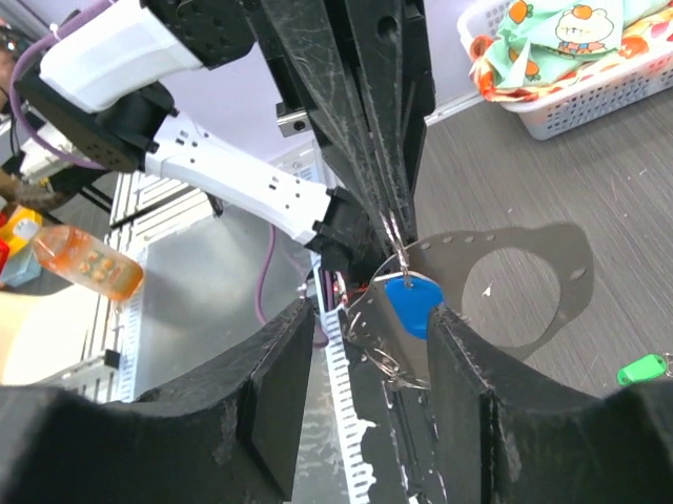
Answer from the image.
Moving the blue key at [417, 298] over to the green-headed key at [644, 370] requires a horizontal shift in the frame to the right.
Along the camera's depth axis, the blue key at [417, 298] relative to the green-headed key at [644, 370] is closer.
